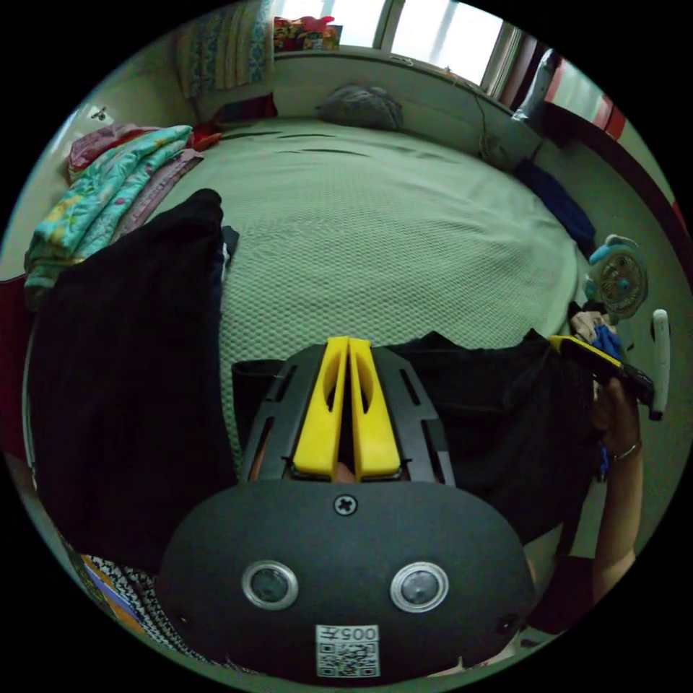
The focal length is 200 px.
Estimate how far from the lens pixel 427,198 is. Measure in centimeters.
around 43.8 cm
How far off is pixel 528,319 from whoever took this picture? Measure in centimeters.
around 33.2 cm
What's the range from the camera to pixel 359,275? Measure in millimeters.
around 299 mm
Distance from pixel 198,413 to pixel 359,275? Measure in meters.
around 0.276 m
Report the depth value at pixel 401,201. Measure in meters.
around 0.404 m
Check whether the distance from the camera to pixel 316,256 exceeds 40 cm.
no
